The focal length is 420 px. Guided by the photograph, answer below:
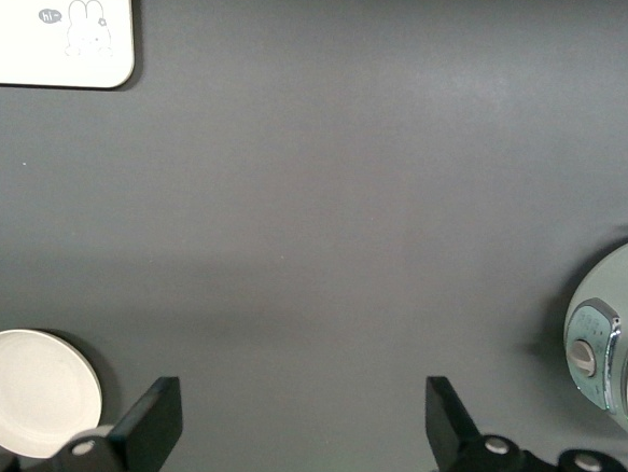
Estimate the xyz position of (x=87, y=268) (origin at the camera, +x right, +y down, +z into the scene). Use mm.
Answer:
(-307, 45, 569)

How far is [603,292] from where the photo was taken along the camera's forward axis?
45.1cm

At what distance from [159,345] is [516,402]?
501 mm

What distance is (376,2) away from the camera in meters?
0.476

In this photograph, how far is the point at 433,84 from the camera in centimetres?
48.8

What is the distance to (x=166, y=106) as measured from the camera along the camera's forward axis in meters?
0.517

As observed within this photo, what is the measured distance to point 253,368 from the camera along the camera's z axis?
579mm

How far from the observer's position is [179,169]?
1.744 feet

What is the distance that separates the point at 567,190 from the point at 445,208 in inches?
5.83

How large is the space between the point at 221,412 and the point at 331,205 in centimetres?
33.9

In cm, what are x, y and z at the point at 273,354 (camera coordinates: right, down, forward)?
(-5.6, 16.2, 57.2)

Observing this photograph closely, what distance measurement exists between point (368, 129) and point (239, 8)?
0.675 ft

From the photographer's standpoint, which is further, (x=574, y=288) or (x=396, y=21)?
(x=574, y=288)

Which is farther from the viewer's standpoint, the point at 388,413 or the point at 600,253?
the point at 388,413

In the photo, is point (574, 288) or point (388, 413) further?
point (388, 413)

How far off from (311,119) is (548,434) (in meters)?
0.537

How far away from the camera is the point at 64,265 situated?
0.571 meters

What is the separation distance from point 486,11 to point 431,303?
0.352 metres

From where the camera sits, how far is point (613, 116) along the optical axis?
0.479m

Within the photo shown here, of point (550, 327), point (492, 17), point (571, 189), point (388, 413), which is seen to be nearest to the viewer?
point (492, 17)

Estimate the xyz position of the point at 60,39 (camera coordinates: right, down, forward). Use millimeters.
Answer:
(-305, -237, 509)

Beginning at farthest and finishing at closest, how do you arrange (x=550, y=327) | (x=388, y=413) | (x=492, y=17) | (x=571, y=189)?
(x=388, y=413) > (x=550, y=327) > (x=571, y=189) > (x=492, y=17)

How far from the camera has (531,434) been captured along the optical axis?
56.7 centimetres
